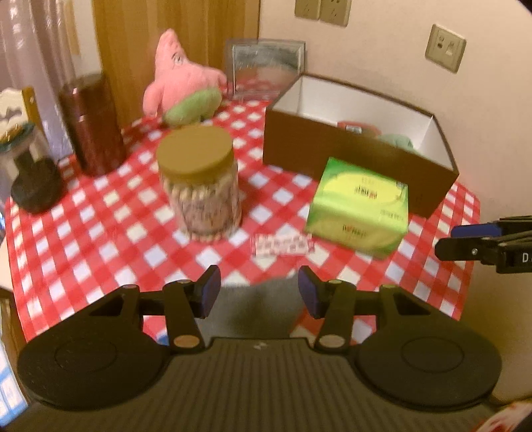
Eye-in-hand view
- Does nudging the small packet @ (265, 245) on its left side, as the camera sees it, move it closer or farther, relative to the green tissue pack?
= closer
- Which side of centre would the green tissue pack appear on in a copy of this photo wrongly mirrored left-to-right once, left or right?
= left
